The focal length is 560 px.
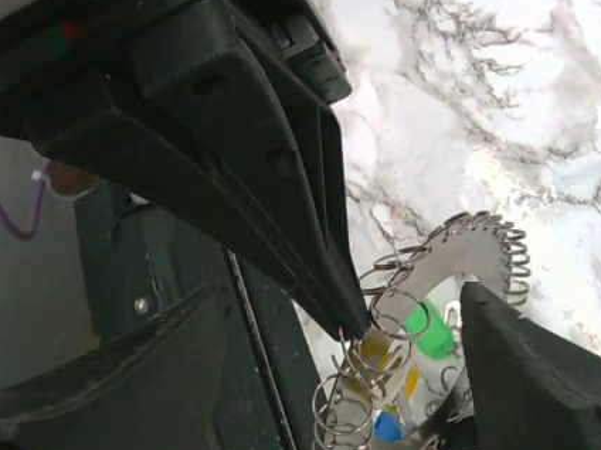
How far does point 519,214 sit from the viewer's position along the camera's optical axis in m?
0.338

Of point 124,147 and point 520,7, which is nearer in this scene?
point 124,147

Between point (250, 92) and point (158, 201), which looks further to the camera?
point (158, 201)

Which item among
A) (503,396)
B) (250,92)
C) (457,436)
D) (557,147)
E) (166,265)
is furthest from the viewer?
(166,265)

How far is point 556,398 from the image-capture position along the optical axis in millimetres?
70

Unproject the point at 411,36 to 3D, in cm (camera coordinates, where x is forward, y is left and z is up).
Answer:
(43.0, -8.8, 14.9)

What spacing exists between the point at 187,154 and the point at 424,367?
0.787ft

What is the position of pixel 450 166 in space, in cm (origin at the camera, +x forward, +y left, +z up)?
(37.3, -10.2, 4.0)

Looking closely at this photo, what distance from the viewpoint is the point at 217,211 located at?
151mm

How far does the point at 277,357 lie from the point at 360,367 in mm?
189

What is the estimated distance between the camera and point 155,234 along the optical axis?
0.465 meters

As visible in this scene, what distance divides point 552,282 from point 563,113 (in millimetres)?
116

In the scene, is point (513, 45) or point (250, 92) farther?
point (513, 45)

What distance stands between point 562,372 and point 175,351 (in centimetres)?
7.0

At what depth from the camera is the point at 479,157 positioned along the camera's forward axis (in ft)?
1.199

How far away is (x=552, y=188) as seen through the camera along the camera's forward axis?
33.5 cm

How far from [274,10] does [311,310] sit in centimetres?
9.2

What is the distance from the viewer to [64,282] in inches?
19.32

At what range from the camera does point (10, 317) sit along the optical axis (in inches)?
19.78

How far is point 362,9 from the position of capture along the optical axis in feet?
1.521

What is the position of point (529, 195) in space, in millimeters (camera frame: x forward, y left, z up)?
(340, -145, 18)

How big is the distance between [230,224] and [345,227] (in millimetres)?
59

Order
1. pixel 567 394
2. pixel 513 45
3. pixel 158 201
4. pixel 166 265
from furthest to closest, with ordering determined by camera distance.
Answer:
pixel 166 265
pixel 513 45
pixel 158 201
pixel 567 394
